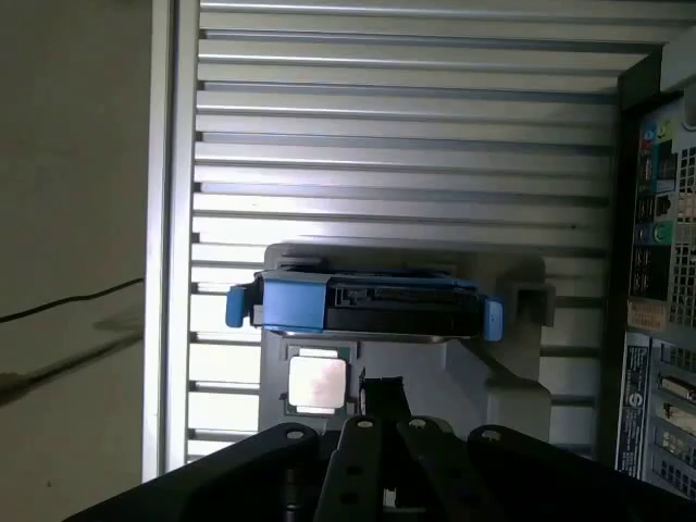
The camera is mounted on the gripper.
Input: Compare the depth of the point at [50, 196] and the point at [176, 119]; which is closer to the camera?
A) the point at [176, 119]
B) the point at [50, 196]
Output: A
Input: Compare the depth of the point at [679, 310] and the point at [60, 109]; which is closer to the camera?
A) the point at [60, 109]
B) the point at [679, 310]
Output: B
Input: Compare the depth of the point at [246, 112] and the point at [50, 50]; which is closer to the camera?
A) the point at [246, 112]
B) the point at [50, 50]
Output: A
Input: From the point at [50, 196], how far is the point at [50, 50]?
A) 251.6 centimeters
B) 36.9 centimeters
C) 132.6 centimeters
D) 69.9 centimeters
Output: B
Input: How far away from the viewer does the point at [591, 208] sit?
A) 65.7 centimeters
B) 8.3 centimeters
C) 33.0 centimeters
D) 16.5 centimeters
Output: C
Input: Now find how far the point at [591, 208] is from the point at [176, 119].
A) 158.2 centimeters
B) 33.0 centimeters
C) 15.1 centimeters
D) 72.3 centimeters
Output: B
